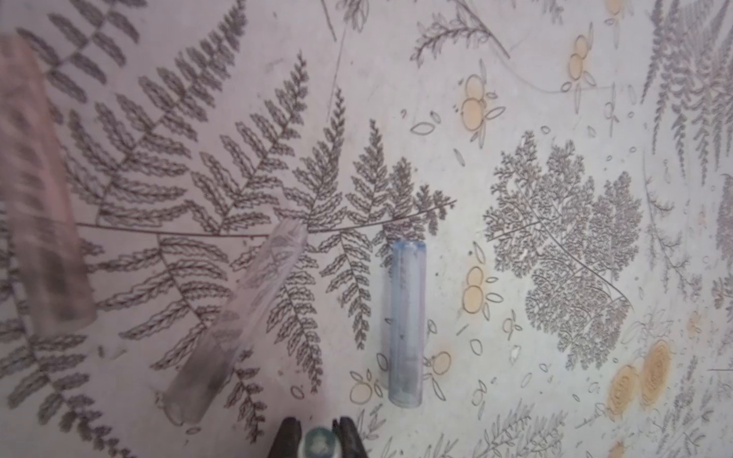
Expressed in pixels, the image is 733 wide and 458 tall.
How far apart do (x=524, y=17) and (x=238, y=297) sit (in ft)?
0.410

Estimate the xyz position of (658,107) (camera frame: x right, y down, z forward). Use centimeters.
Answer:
(13.7, -5.4, 18.9)

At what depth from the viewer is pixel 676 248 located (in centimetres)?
22.2

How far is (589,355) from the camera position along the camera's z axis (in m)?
0.181

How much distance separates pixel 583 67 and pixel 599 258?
0.079 meters

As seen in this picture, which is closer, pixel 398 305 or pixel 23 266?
pixel 23 266

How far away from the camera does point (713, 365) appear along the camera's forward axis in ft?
0.938

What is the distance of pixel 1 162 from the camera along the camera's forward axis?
0.052m

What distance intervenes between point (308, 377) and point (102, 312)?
52mm

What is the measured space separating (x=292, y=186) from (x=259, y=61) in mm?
27

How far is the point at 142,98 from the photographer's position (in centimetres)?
6.4

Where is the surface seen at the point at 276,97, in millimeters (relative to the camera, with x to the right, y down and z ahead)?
(-21, -29, 80)

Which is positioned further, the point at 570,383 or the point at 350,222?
the point at 570,383

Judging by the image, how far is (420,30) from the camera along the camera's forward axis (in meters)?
0.102

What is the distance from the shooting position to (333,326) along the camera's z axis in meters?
0.096

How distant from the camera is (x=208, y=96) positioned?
71 millimetres

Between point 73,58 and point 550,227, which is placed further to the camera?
point 550,227

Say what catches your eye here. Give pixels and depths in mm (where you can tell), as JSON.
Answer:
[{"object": "blue cover", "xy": [405, 324], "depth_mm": 102}, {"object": "clear cover", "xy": [235, 319]}, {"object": "pale cover", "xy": [319, 450]}, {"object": "pink cover", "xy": [29, 188], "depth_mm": 55}]
